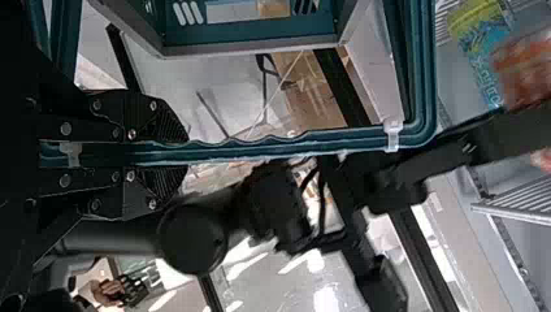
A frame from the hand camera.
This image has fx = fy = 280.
[request] The raised handle near (260, 151) is how far from the camera?
[reply] approx. 13.3 cm
[request] Estimate the real-world distance between the surface at (254, 39) and the raised handle near (260, 151).
[reply] approx. 12.0 cm
[request] How far back from the lens is the surface at (186, 37)?
[reply] approx. 21.4 cm
[request] Need depth of the surface at (254, 39) from the camera.
[reply] approx. 21.5 cm
[request] nearer the camera? the surface at (307, 29) or the surface at (302, 142)
[reply] the surface at (302, 142)
